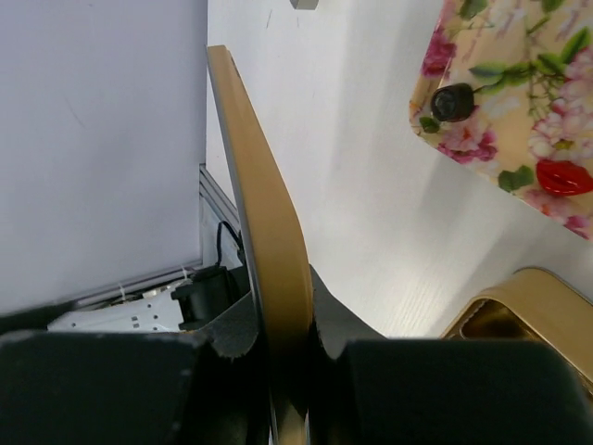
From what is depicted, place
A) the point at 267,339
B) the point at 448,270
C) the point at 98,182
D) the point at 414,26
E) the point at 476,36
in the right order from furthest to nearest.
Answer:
the point at 98,182
the point at 448,270
the point at 414,26
the point at 476,36
the point at 267,339

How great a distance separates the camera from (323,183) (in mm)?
428

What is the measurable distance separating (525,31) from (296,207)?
0.327 metres

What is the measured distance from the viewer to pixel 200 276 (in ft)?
1.738

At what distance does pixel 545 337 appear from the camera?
0.195m

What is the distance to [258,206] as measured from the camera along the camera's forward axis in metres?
0.086

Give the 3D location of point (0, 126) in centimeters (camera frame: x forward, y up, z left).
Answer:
(55.0, 14.6, 45.6)

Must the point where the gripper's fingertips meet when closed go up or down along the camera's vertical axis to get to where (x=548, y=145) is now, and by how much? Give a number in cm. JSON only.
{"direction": "up", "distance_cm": 6.5}

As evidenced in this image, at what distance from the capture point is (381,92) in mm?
323

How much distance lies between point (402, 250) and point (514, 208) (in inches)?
4.60

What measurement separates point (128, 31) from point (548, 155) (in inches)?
23.72

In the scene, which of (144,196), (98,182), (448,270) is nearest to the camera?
(448,270)

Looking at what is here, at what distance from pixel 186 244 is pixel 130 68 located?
0.442 metres

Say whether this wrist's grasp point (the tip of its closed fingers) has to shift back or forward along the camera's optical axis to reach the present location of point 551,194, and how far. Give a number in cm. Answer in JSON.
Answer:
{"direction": "forward", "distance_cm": 7.3}

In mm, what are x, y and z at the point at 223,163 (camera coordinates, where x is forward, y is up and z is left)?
(673, 108, 137)

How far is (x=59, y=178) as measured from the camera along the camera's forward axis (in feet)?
2.119

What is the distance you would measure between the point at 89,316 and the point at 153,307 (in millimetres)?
92

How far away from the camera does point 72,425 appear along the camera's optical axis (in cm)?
2.9

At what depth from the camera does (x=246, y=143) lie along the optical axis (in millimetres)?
102

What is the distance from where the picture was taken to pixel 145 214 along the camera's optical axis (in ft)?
2.605

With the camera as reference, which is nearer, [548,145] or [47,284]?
[548,145]

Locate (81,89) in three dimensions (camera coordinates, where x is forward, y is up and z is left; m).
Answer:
(0.579, 0.214, 0.349)

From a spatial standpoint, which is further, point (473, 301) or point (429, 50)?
point (429, 50)

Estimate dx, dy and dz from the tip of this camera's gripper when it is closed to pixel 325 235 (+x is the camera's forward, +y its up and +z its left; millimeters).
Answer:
(302, 1, -37)

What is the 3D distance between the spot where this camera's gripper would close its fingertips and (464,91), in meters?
0.188

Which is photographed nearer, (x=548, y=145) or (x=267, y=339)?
(x=267, y=339)

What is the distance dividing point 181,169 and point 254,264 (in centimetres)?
74.1
